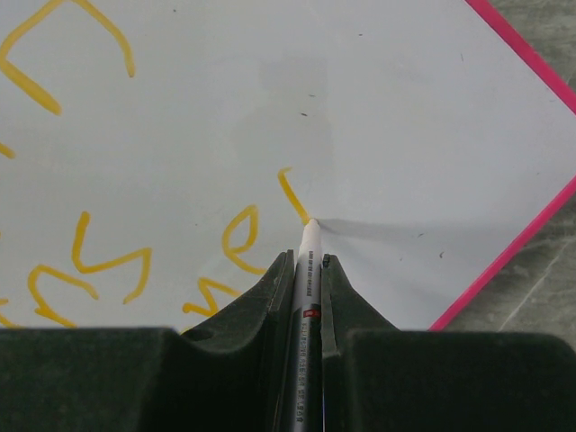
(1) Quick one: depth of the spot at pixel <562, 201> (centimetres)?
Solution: 18.1 cm
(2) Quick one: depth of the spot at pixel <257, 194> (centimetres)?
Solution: 18.5 cm
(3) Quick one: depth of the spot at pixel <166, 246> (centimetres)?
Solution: 19.5 cm
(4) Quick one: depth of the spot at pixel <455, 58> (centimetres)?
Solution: 16.0 cm
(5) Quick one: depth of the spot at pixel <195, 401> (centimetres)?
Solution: 4.7 cm
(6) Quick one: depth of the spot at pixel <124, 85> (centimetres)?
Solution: 17.1 cm
